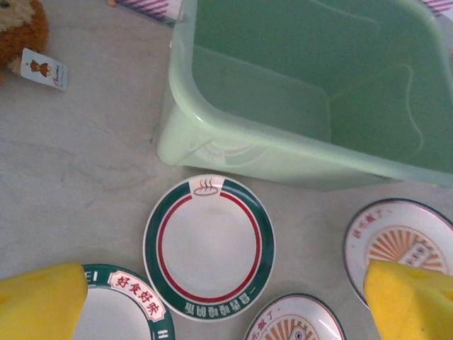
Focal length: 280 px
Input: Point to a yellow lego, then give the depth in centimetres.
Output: can't see any yellow lego
